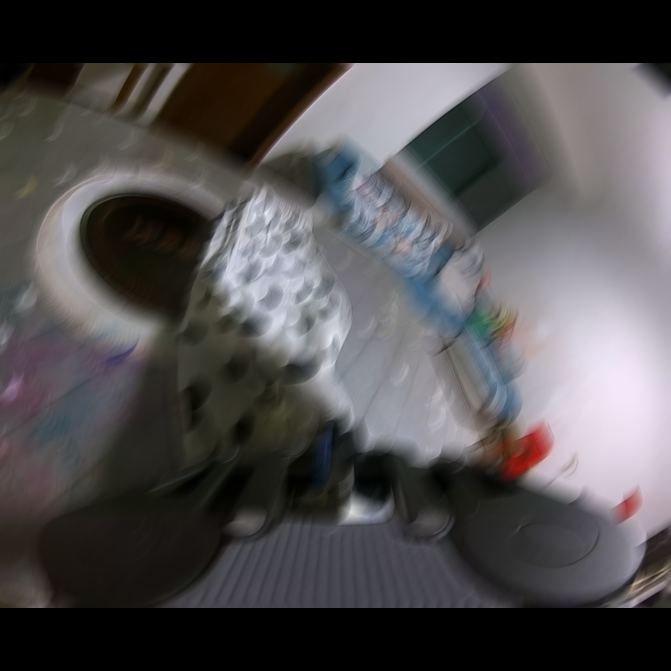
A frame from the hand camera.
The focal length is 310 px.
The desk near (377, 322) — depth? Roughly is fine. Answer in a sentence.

The desk near (377, 322) appears at a camera distance of 56 cm.

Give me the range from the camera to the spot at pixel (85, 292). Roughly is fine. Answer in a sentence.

In camera coordinates, the spot at pixel (85, 292) has a depth of 20 cm.

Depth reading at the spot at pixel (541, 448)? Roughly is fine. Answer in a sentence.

The depth of the spot at pixel (541, 448) is 223 cm.

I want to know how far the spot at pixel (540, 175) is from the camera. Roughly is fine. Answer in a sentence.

The distance between the lens and the spot at pixel (540, 175) is 284 cm.

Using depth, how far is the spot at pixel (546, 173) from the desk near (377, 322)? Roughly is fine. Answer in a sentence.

The spot at pixel (546, 173) and the desk near (377, 322) are 401 cm apart.

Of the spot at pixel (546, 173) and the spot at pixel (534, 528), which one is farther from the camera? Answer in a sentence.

Between the spot at pixel (534, 528) and the spot at pixel (546, 173), the more distant from the lens is the spot at pixel (546, 173).

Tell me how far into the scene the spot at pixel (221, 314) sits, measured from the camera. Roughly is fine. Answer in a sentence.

From the viewpoint of this photo, the spot at pixel (221, 314) is 26 cm away.

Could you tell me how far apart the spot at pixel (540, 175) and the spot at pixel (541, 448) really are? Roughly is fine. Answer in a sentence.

The estimated distance from the spot at pixel (541, 448) to the spot at pixel (540, 175) is 328 cm.

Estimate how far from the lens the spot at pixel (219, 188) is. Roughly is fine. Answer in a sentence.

Measured from the camera, the spot at pixel (219, 188) is 43 cm away.

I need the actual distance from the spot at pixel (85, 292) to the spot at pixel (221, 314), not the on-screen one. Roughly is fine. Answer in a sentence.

The straight-line distance between the spot at pixel (85, 292) and the spot at pixel (221, 314) is 13 cm.

